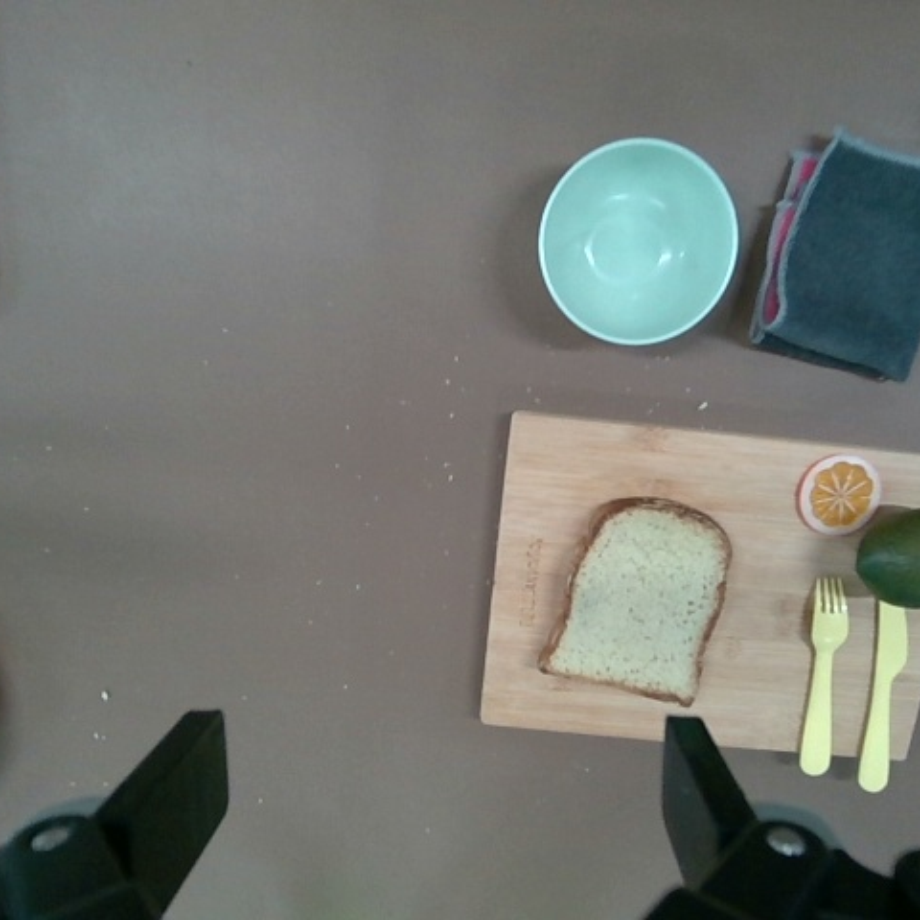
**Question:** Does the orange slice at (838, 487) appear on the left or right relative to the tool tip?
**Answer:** right

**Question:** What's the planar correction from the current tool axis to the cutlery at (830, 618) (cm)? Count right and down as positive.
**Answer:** [+24.9, +9.2]

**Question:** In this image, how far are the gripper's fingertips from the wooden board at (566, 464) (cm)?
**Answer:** 36.0

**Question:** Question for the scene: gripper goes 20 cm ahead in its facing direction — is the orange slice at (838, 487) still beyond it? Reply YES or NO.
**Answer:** YES

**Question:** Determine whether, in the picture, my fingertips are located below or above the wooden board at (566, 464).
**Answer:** below

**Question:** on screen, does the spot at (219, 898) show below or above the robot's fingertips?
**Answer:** below

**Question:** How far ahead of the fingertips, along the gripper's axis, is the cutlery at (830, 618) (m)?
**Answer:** 0.351

